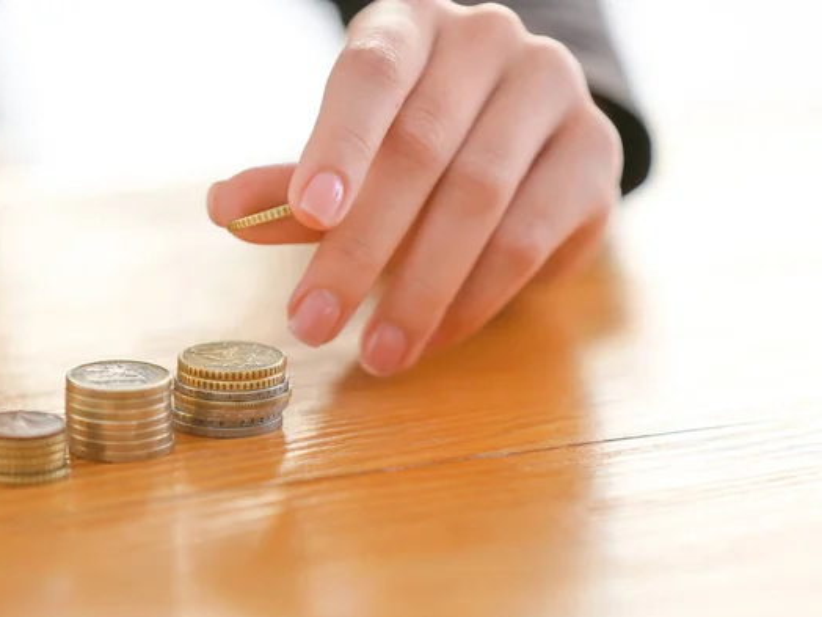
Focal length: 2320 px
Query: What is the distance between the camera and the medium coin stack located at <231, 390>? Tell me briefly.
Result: It's roughly 49.4 centimeters from the lens.
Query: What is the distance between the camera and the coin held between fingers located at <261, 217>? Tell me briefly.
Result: It's roughly 53.9 centimeters from the lens.
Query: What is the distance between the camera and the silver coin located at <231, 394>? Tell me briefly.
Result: It's roughly 49.3 centimeters from the lens.
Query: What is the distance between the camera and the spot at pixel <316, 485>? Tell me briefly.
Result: It's roughly 46.7 centimeters from the lens.
